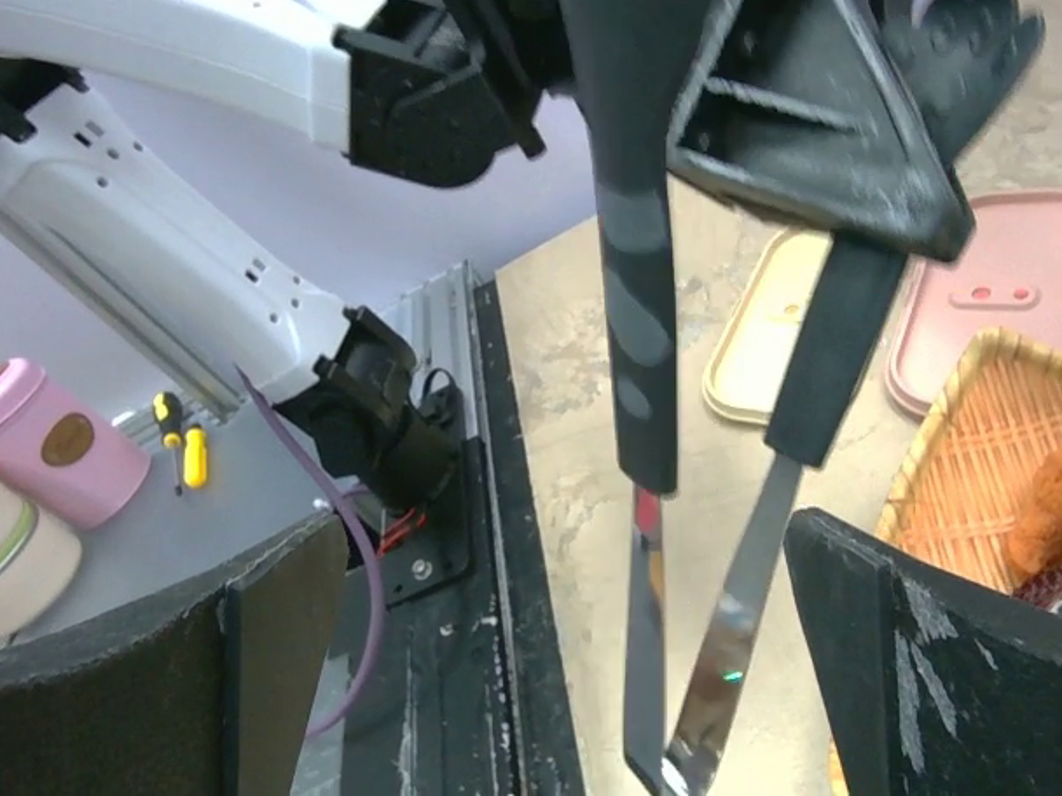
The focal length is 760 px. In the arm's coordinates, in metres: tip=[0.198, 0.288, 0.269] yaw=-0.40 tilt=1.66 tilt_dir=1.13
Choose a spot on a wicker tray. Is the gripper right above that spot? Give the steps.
Wicker tray: pixel (1027, 398)
Where the gripper would land: below the picture
Error right in the picture ≈ 0.138 m
Error up in the picture ≈ 0.170 m
Picture right, in the arm's axes = (cos(yaw), sin(yaw)) = (cos(-0.40), sin(-0.40)) = (0.921, -0.389)
Picture up, in the arm's axes = (-sin(yaw), cos(yaw)) = (0.389, 0.921)
Move = error right × picture right + error up × picture up = 0.138 × (0.921, -0.389) + 0.170 × (0.389, 0.921) = (0.193, 0.103) m
New position = tip + move = (0.198, 0.288) + (0.193, 0.103) = (0.391, 0.391) m
Length of the move = √(0.193² + 0.103²) = 0.219 m
Lined up (within 0.02 m)? 0.219 ≥ 0.02, so no
